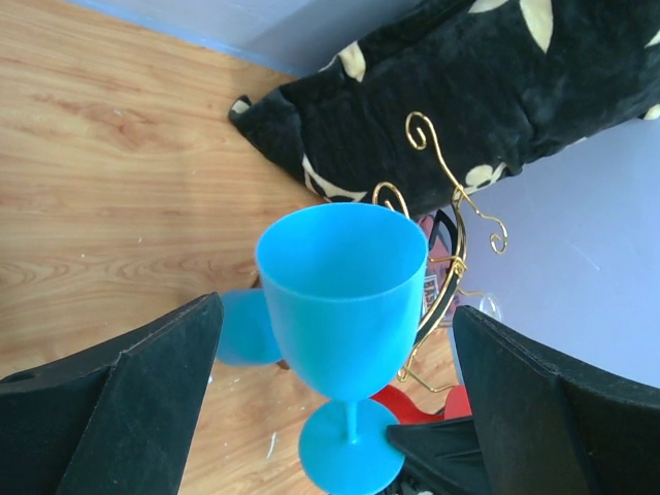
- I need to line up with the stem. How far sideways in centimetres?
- Right: 1.1 centimeters
